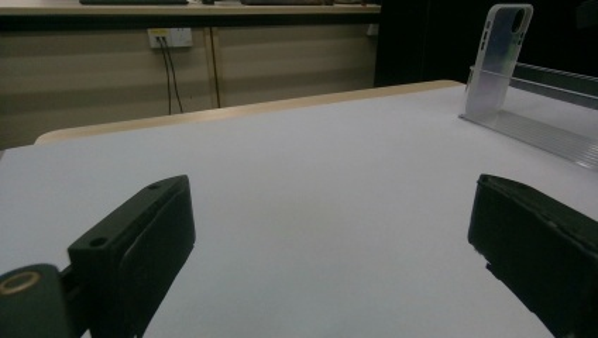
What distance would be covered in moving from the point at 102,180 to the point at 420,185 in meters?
0.303

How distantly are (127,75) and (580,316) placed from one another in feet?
4.903

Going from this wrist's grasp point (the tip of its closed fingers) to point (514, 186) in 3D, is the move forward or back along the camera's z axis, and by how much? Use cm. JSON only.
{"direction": "back", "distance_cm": 3.0}

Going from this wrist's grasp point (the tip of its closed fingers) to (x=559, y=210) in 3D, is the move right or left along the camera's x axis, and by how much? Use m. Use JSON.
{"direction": "right", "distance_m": 0.052}

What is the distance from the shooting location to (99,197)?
0.870ft

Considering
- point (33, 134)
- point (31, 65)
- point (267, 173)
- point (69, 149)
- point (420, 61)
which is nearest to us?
point (267, 173)

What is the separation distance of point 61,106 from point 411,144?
1387mm

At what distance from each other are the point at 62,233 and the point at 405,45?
146.4 cm

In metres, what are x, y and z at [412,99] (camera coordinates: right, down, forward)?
(0.188, -0.116, 0.507)

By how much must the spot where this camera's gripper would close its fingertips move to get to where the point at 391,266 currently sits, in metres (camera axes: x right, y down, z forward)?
(0.053, 0.060, 0.096)

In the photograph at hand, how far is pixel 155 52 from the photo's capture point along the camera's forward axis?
1282 millimetres

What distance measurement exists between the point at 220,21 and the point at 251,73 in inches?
19.26

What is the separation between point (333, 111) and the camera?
1.471 feet

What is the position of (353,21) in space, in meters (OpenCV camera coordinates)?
(0.231, -0.632, 1.306)

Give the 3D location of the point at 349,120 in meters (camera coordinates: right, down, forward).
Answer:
(0.069, -0.068, 0.426)

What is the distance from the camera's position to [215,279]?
7.77 inches

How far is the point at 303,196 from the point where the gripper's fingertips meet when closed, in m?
0.163

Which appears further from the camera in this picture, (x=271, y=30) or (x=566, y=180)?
(x=271, y=30)

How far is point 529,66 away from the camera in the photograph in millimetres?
429

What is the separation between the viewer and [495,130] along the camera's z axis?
0.409 metres

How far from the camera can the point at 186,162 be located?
12.53 inches

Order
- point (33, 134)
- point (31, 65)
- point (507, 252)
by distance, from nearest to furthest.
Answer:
point (507, 252) < point (31, 65) < point (33, 134)

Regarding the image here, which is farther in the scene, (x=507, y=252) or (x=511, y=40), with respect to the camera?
(x=511, y=40)

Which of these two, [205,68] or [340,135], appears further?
[205,68]

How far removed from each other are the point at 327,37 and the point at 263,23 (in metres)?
0.637

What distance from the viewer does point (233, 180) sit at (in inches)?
11.56

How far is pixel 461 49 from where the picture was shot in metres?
1.238
